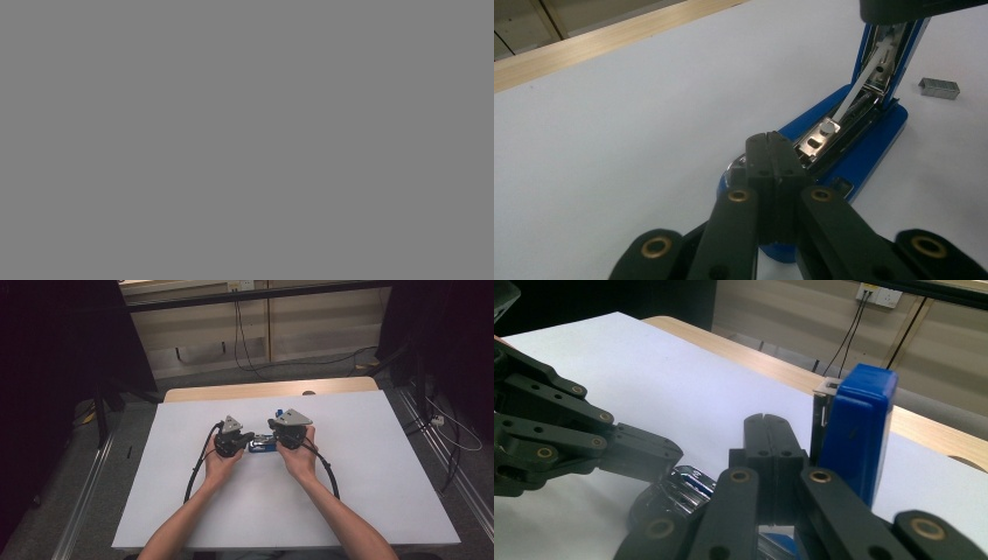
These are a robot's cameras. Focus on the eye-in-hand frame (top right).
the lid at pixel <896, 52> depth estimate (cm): 13
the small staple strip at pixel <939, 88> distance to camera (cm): 19
